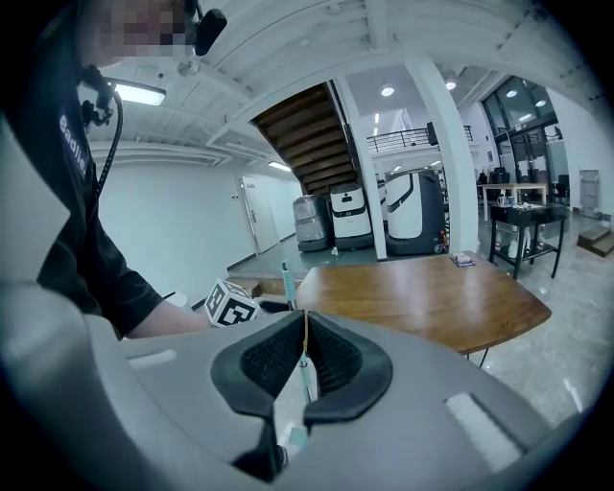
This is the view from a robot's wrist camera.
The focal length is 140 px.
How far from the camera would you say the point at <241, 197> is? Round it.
3.3 metres or so.

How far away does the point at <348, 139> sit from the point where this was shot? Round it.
I'd estimate 2.3 metres.

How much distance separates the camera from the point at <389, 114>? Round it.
About 5.0 metres from the camera.

